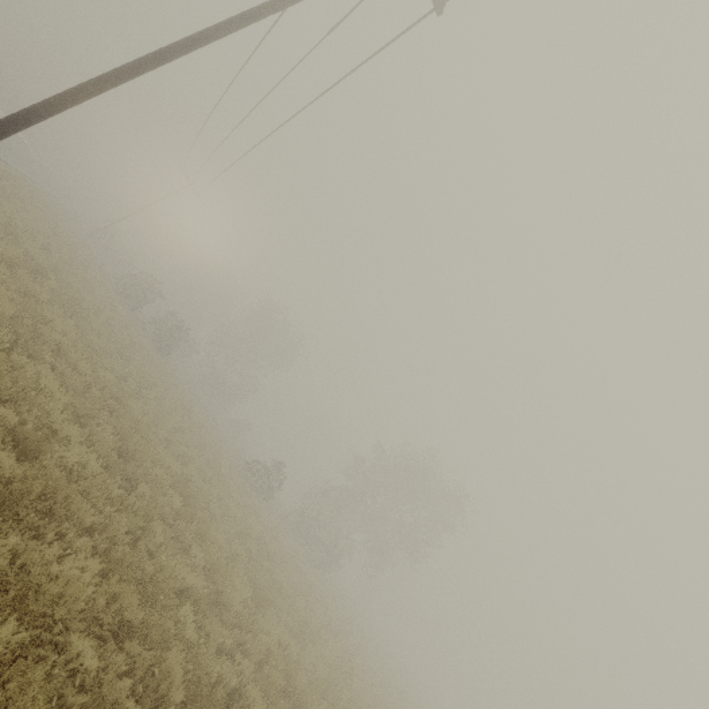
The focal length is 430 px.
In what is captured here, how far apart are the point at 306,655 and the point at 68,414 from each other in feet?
30.1

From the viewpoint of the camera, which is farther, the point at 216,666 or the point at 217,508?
the point at 217,508

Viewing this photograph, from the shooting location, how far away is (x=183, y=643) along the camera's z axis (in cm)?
659

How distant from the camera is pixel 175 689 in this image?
516 cm

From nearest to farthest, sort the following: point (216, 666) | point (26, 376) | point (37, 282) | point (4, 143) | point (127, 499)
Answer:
point (216, 666) → point (26, 376) → point (127, 499) → point (37, 282) → point (4, 143)

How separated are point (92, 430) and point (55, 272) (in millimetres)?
10033

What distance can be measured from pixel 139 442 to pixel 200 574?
347 cm

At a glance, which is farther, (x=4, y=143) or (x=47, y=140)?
(x=47, y=140)

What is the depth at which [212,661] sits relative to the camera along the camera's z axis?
641 centimetres

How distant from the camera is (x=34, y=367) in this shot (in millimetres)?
8210

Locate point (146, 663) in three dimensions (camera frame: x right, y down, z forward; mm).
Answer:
(-2579, 3823, 5081)

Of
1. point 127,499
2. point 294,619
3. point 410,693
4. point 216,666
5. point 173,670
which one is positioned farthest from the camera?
point 410,693

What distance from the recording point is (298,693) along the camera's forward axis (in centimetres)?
931

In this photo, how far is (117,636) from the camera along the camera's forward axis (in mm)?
5460

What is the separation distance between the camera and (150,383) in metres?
18.4

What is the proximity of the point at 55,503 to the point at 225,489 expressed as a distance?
1211 cm

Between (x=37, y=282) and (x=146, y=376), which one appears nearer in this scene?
(x=37, y=282)

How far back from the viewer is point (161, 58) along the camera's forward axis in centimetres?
814

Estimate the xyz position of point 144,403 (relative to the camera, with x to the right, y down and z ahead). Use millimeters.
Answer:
(-7782, 1845, 15539)

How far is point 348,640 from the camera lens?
22845 mm
